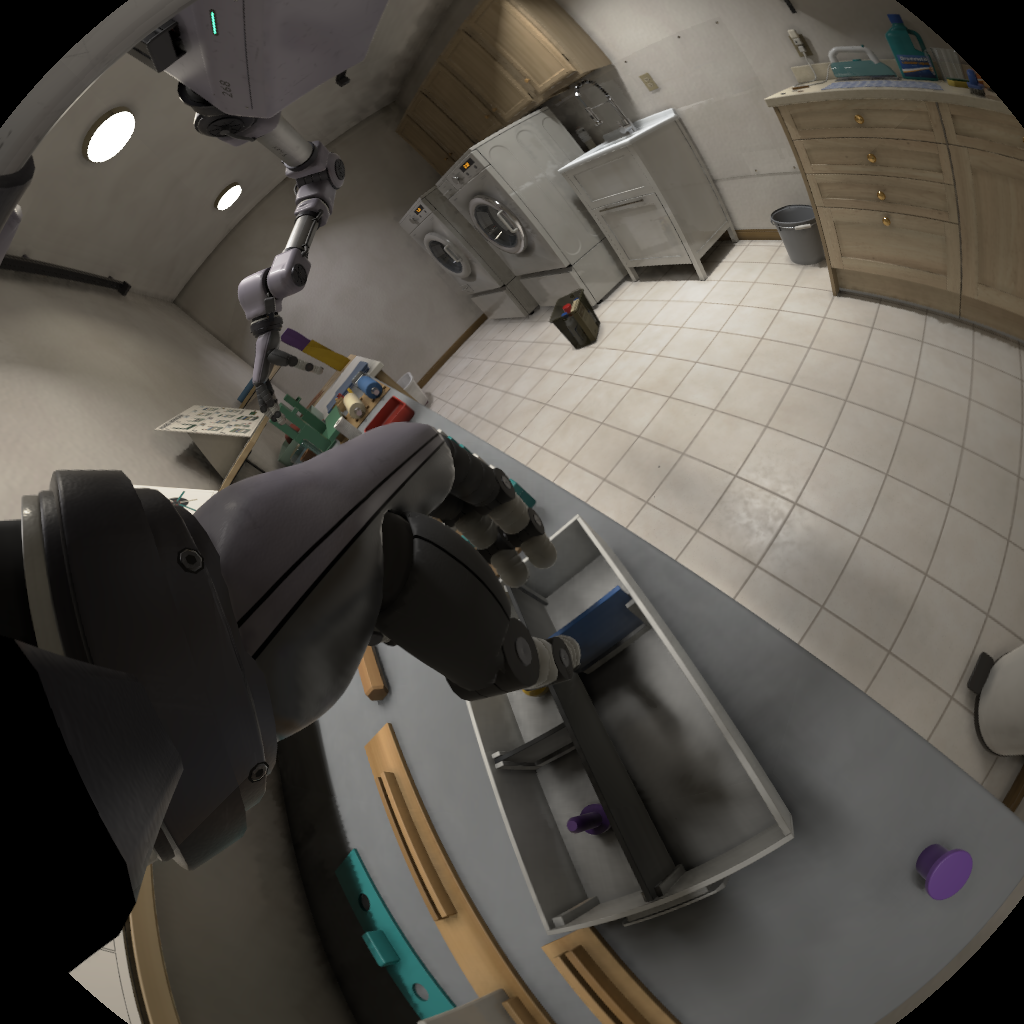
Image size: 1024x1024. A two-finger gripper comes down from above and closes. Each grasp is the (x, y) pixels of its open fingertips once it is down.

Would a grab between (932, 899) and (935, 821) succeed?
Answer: Yes

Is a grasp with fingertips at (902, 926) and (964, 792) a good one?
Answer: Yes

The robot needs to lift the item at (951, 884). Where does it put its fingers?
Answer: [[900, 899], [964, 821]]

